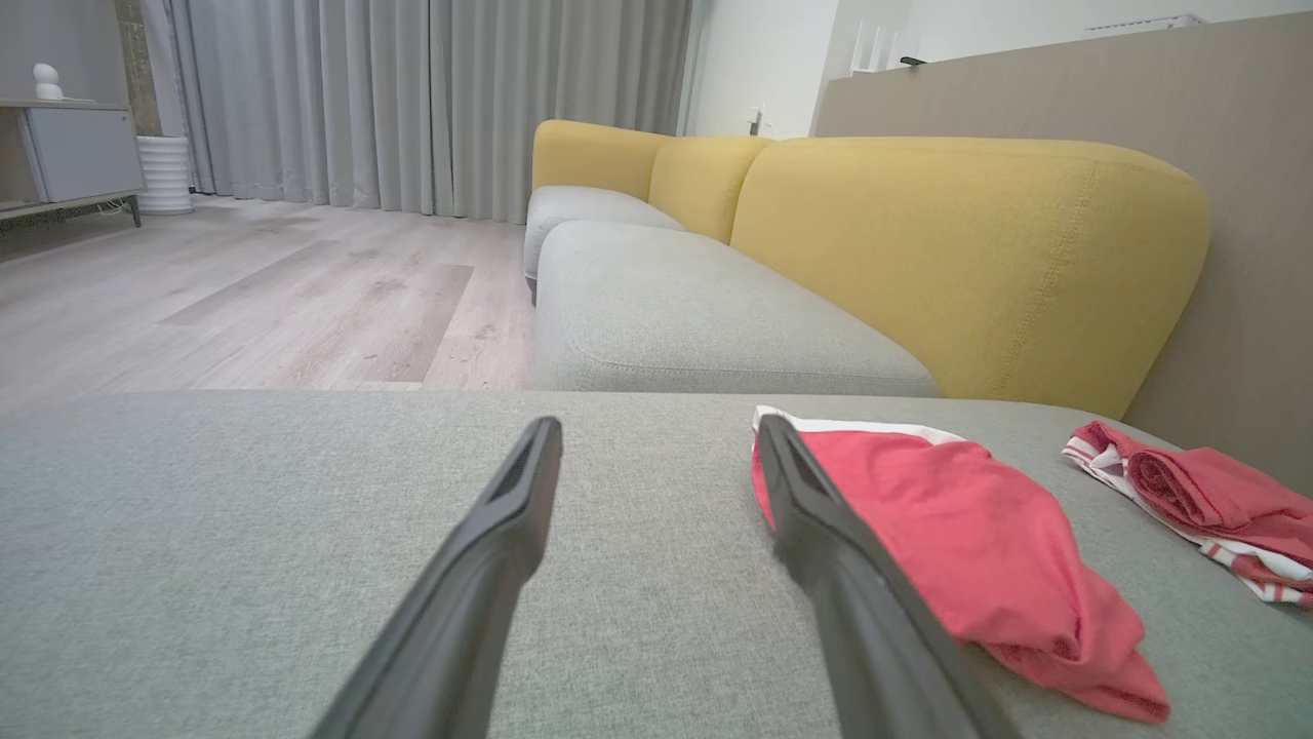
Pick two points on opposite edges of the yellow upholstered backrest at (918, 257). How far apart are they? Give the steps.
True size: about 109.6 cm
Opposite edges: (732, 234), (1191, 291)
Size in the image = sqrt((1191 - 732)^2 + (291 - 234)^2) = 463 px
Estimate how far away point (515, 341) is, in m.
1.478
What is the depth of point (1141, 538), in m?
0.320
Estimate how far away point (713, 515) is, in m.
0.278
